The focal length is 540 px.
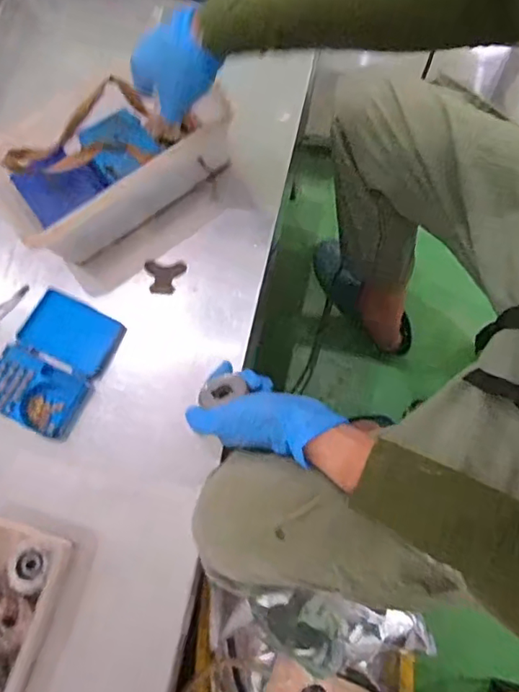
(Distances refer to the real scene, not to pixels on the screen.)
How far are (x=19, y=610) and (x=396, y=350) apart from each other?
29.52 inches

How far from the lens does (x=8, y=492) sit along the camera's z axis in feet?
2.100

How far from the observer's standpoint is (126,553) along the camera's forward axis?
66.1 cm

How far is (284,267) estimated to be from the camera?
1.104 metres

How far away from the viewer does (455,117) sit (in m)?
0.594

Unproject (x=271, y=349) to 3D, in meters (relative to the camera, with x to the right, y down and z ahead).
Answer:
(0.029, 0.000, 1.102)

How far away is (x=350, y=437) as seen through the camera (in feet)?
1.560

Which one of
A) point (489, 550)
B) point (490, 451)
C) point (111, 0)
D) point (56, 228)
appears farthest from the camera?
point (111, 0)

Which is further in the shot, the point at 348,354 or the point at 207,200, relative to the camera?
the point at 348,354

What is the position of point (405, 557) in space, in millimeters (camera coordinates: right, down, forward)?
(126, 174, 470)

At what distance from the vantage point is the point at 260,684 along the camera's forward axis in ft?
2.347

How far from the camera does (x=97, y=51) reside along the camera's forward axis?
0.768 metres

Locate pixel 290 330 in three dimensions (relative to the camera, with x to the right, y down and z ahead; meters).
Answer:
(0.069, -0.039, 1.106)

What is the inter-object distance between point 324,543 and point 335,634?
0.298m

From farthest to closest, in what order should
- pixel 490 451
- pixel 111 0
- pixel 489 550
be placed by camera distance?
pixel 111 0 > pixel 490 451 > pixel 489 550

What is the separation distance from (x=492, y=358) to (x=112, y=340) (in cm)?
42.3

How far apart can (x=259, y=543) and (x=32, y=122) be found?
2.157 ft

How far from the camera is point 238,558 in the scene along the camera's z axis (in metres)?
0.484

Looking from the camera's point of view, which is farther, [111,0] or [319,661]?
[111,0]

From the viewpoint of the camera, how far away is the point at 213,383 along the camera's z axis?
1.782 ft

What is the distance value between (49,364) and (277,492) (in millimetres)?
309

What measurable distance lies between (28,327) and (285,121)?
0.411 metres
